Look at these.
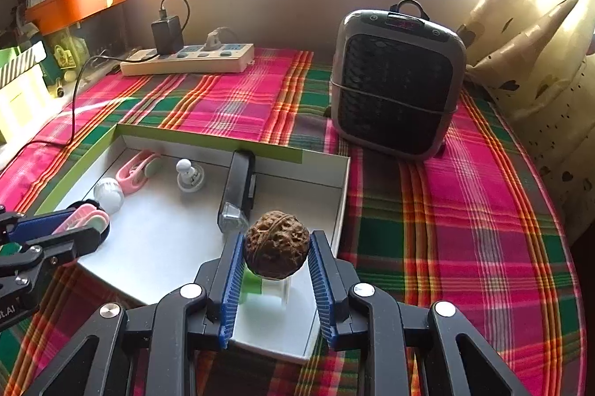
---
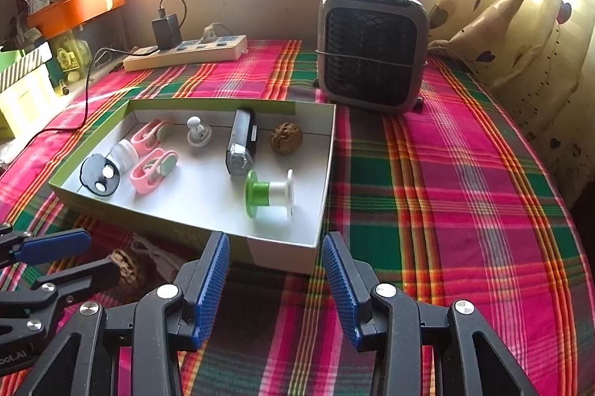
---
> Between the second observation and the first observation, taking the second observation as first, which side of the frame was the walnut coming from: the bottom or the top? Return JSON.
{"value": "the top"}
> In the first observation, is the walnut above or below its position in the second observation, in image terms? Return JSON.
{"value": "below"}
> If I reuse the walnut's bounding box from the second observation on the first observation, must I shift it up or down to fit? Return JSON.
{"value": "down"}
